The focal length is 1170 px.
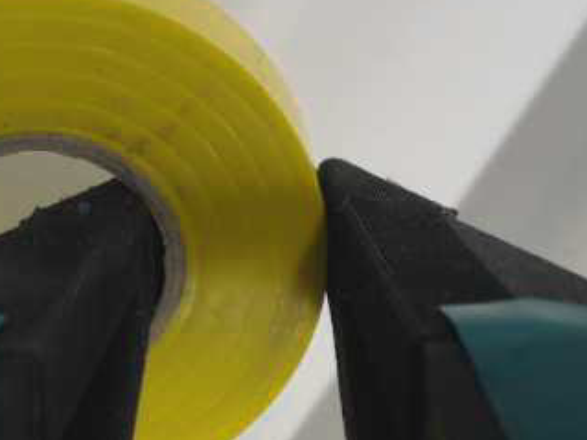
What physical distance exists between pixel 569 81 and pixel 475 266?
0.097 metres

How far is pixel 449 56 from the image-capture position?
0.191m

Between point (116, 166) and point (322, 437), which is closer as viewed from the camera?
point (116, 166)

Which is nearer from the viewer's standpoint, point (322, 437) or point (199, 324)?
point (199, 324)

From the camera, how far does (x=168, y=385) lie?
0.155 m

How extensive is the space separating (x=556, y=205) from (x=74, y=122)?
0.097m

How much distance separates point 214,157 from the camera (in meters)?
0.139

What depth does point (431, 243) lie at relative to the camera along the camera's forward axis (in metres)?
0.115

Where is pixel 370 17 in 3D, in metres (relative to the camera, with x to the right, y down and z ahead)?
(0.012, -0.032, 0.187)

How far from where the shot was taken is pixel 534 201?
201 mm

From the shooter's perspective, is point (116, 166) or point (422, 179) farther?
point (422, 179)

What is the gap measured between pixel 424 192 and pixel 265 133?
0.066 meters

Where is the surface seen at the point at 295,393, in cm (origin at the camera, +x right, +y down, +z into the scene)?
(0.0, 3.0, 20.7)

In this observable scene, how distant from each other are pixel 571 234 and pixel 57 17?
107 millimetres

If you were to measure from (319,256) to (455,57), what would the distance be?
0.192 feet

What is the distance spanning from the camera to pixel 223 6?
7.22 inches

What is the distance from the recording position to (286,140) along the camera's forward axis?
139mm

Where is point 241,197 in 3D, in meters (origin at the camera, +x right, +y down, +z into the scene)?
(-0.006, -0.003, 0.142)

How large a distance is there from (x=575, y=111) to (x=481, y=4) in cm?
2.5

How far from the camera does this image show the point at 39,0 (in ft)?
0.416

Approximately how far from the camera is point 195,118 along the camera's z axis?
0.446ft
